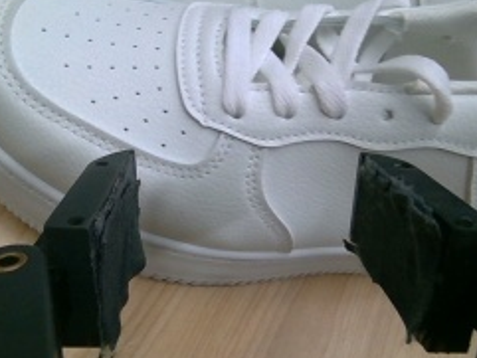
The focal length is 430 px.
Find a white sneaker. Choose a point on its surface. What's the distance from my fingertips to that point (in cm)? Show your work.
Where the fingertips would meet: at (242, 185), depth ≈ 11.2 cm
White sneaker: at (97, 72), depth ≈ 13.8 cm
Ahead = object depth - fingertip depth = 13.8 - 11.2 = 2.6 cm
Right of the fingertips ≈ -4.4 cm
Down from the fingertips ≈ -3.6 cm
Straight-line distance = sqrt(ahead^2 + right^2 + down^2) = sqrt(2.6^2 + (-4.4)^2 + (-3.6)^2) = 6.3 cm
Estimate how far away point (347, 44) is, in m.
0.145
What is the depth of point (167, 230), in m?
0.147
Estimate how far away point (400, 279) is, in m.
0.086
